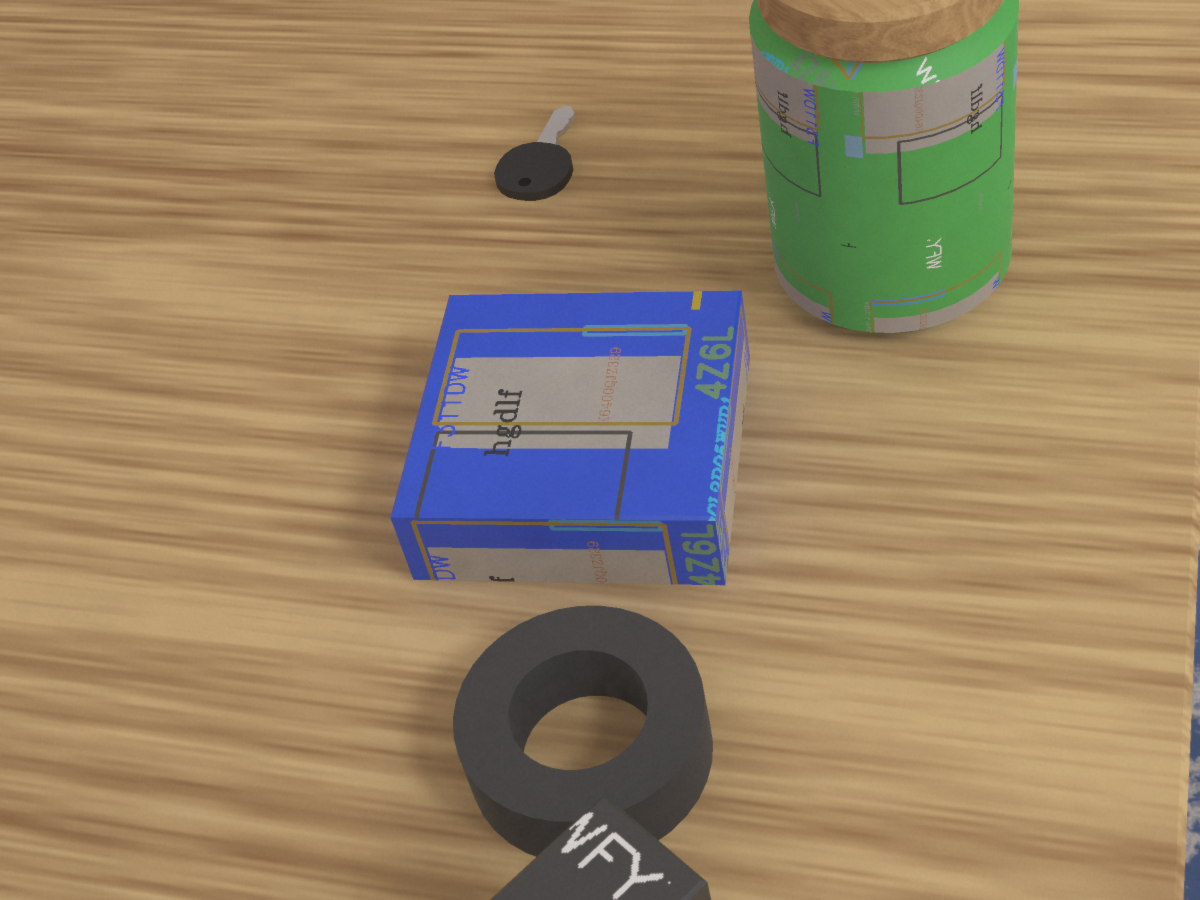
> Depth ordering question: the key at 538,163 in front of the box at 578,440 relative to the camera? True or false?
False
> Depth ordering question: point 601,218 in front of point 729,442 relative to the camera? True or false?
False
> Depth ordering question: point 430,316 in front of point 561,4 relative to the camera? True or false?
True
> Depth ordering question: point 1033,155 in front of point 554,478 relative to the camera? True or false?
False
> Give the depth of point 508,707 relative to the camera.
0.410 m
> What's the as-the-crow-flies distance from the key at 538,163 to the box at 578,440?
0.143 m
